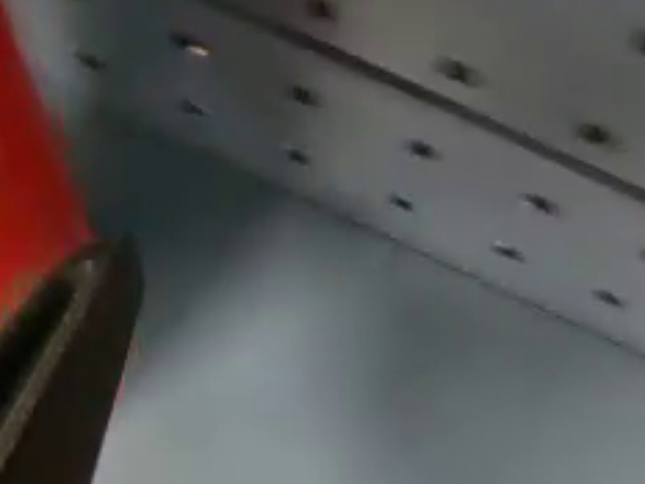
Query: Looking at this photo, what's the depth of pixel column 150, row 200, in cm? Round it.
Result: ~23 centimetres
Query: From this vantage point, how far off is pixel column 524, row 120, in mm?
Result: ~161 millimetres
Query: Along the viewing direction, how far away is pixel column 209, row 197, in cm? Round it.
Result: ~23 centimetres
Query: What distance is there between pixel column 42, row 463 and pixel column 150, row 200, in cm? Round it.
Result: ~14 centimetres
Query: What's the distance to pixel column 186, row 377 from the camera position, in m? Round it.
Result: ~0.22 metres
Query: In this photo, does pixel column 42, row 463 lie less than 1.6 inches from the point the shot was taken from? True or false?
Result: false
